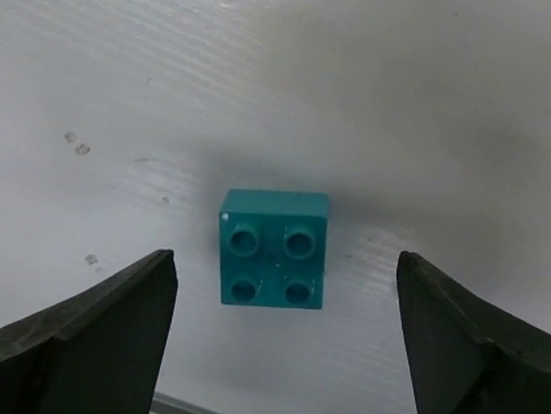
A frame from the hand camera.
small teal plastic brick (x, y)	(274, 248)
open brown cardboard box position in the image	Not in this picture.
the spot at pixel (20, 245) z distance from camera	17.9 cm.
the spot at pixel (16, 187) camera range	17.1 cm.
